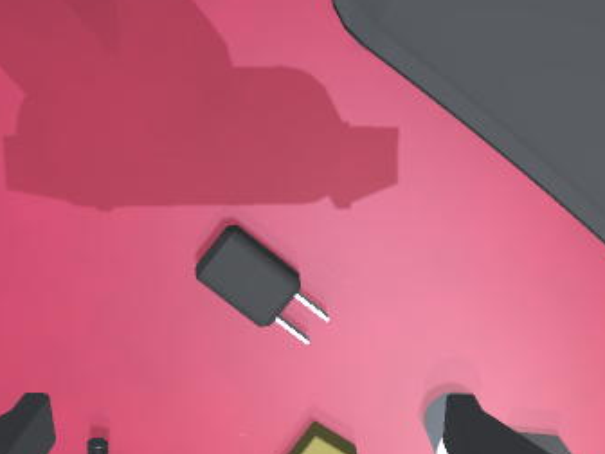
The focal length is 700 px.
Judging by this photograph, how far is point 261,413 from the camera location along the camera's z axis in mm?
301

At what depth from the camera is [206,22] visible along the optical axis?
0.890 feet

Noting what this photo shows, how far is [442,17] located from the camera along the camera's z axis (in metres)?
0.269

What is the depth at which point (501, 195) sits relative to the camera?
0.285m

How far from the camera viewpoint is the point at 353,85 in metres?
0.277

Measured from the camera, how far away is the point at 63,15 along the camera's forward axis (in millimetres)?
270

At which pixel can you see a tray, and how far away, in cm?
(589, 24), 27.0 cm

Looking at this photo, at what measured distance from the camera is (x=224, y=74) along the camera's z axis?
0.903 feet

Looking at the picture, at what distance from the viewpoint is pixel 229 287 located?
273 millimetres

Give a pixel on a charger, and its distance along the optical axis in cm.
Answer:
(252, 280), 27.2 cm
